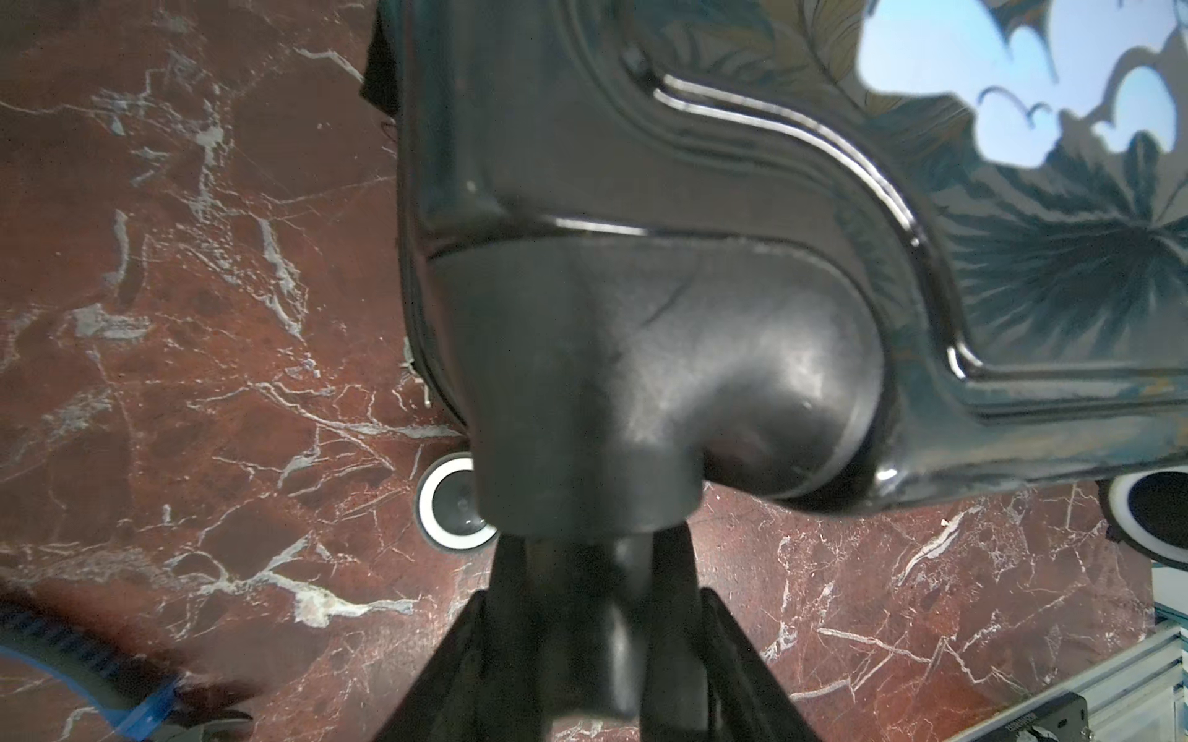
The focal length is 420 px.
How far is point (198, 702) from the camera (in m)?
0.232
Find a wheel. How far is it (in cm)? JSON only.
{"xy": [455, 529], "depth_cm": 25.4}
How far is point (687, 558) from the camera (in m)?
0.079
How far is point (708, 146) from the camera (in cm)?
6.7
